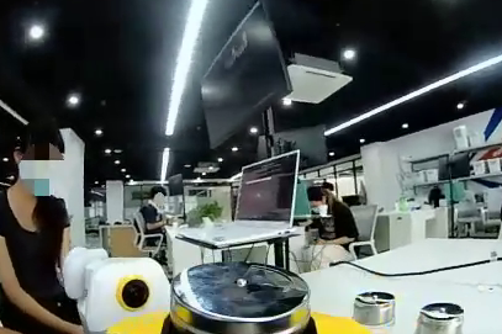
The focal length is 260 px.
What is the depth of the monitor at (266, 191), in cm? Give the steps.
Physical size ≈ 20.8 cm
Endpoints: (264, 219), (269, 159)
Size in the image = √((269 - 264)² + (219 - 159)²) = 60 px
Depth = focal length · physical size / size in the image = 260 · 20.8 / 60 = 90.1 cm
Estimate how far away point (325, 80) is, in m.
2.899
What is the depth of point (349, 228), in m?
2.207
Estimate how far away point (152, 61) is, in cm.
296.4
